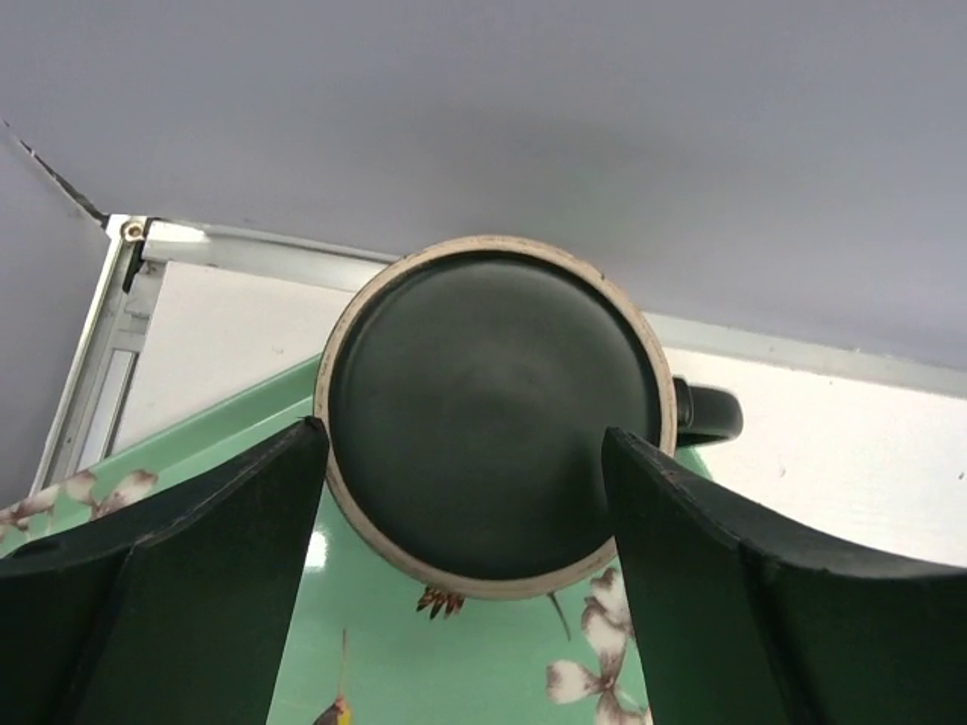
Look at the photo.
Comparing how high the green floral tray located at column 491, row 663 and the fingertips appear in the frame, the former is lower.
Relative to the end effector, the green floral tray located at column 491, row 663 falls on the right.
